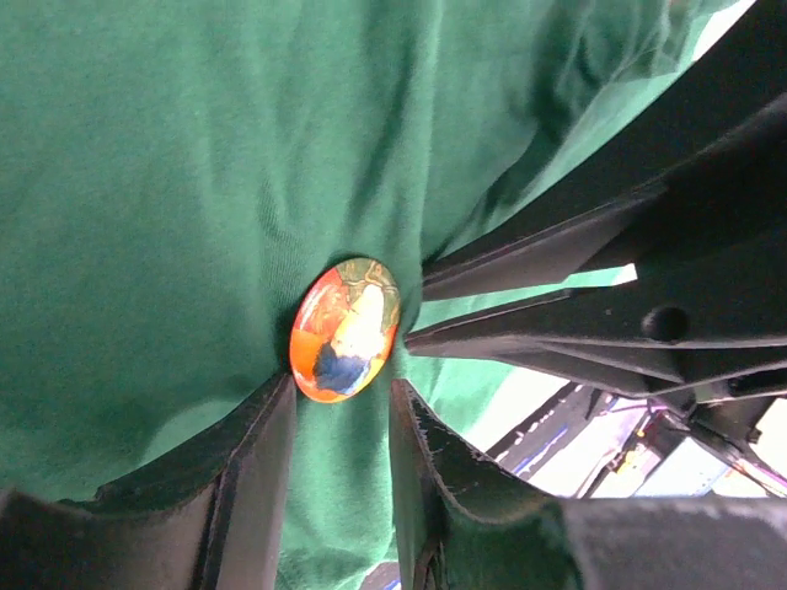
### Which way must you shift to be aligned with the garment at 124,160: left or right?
From what I can see, left.

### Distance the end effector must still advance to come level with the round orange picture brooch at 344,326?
Close to 1.1 cm.

